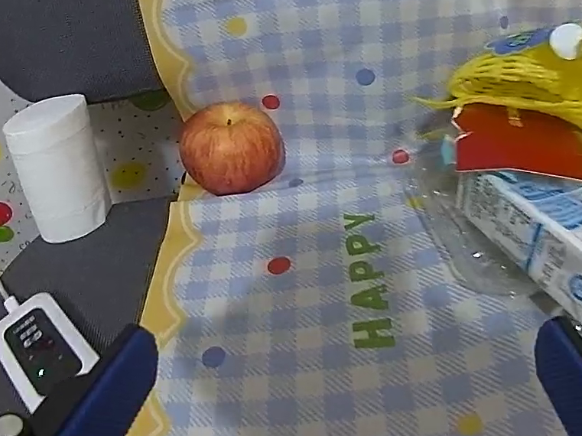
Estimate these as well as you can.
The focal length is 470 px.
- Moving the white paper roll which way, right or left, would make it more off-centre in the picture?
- left
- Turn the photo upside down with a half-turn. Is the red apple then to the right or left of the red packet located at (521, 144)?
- right
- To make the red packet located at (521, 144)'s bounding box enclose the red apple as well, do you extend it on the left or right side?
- left
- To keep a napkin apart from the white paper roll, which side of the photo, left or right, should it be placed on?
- right
